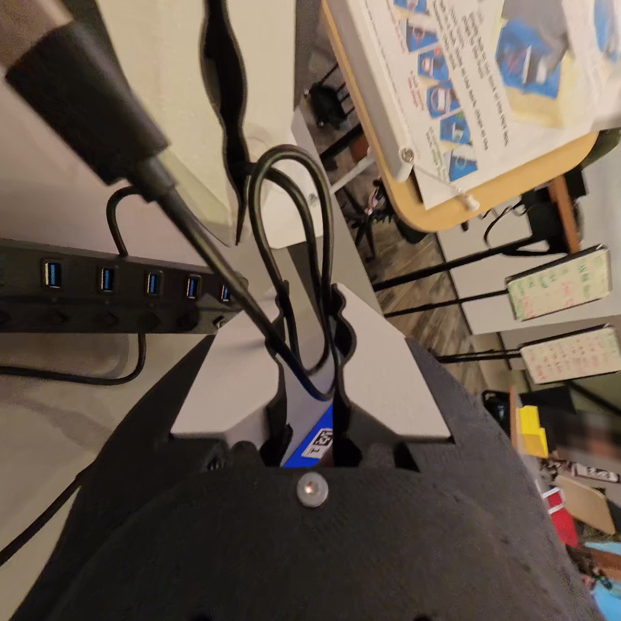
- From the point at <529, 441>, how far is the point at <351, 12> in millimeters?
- 2558 millimeters.
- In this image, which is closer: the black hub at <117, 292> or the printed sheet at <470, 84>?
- The black hub.
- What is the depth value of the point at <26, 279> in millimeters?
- 118 millimeters.
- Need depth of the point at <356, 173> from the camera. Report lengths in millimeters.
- 301 millimeters.
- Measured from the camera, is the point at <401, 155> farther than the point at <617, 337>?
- No.
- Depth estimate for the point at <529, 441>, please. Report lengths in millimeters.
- 1873 millimeters.
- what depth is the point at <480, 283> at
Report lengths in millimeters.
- 3957 millimeters.
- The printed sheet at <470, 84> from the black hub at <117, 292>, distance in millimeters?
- 333 millimeters.
